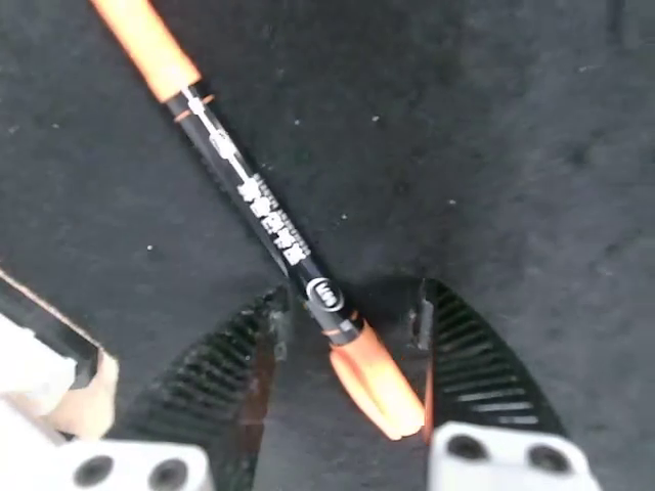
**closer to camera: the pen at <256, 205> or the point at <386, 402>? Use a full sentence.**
When the pen at <256, 205> and the point at <386, 402> are compared by distance to the camera, the closer is the pen at <256, 205>.

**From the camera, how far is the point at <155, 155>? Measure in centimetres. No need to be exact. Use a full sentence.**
The point at <155, 155> is at a depth of 12 centimetres.

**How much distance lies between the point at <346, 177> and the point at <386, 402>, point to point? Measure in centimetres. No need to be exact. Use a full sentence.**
The real-world distance between the point at <346, 177> and the point at <386, 402> is approximately 7 centimetres.

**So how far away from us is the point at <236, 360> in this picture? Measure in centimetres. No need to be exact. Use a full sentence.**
The distance from the camera to the point at <236, 360> is 10 centimetres.

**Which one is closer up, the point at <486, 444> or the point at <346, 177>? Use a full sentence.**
Of the two, the point at <486, 444> and the point at <346, 177>, the one nearest the camera is the point at <486, 444>.

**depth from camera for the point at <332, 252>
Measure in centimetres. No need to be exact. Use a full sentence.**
The camera depth at the point at <332, 252> is 13 centimetres.

